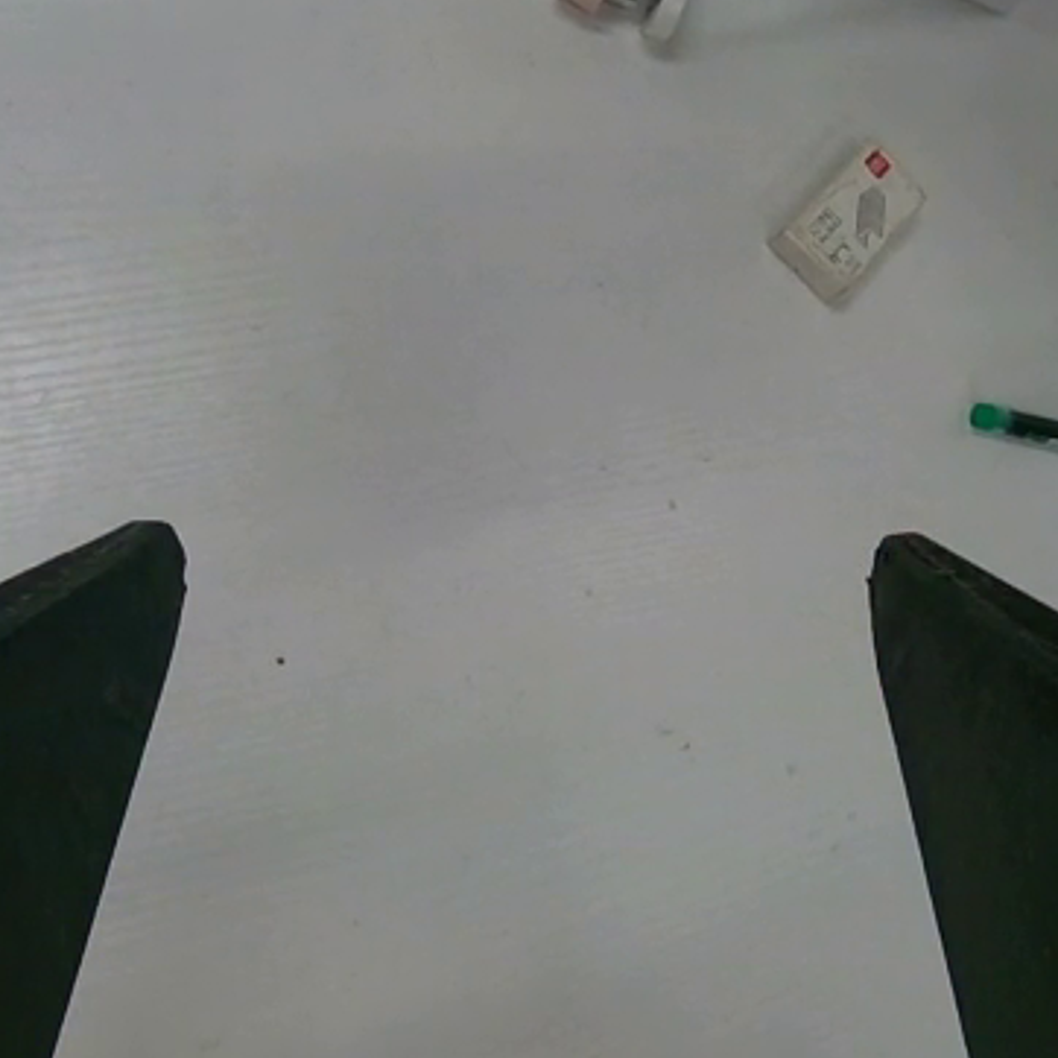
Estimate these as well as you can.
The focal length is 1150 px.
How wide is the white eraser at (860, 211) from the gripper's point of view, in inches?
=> Just about 1.1 inches.
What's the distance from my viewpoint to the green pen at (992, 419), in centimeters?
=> About 39.7 centimeters.
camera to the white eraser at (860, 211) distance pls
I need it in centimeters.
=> 38.9 centimeters.
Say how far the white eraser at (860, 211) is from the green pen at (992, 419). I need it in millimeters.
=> It's about 86 millimeters.
